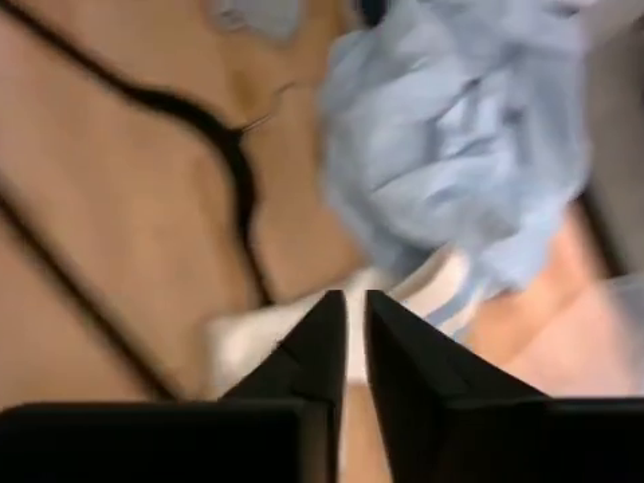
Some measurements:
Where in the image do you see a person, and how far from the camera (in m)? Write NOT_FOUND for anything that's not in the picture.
NOT_FOUND
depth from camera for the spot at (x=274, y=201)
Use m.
0.331
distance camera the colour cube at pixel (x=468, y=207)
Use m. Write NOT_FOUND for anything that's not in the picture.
NOT_FOUND
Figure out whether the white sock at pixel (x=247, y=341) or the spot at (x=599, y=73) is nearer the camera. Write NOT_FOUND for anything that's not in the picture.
white sock at pixel (x=247, y=341)
